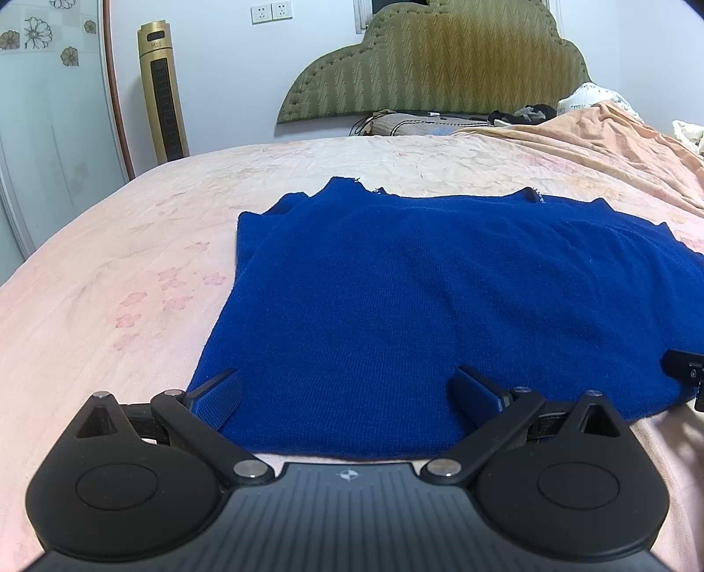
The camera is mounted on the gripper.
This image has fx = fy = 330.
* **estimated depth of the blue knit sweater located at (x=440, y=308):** 17 cm
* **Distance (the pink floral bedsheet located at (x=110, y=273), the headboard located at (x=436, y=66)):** 152 cm
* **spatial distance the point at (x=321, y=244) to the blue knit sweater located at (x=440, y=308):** 9 cm
